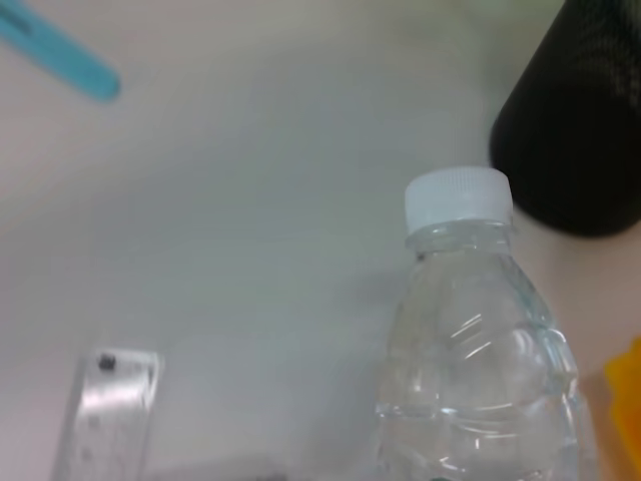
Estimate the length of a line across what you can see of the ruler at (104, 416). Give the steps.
Actual span ≈ 2.9 cm
Opposite edges: (68, 409), (147, 425)
Span in the image = √((147 − 68)² + (425 − 409)²) = 81 px
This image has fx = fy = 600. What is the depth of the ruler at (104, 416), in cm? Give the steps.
Distance from the camera = focal length × actual span / span in the image = 600 × 2.9 / 81 = 21.5 cm
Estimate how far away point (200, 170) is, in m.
0.263
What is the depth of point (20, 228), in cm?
24.6
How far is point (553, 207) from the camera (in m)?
0.257
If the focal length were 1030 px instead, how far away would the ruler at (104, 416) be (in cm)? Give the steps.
Distance from the camera = focal length × actual span / span in the image = 1030 × 2.9 / 81 = 36.9 cm
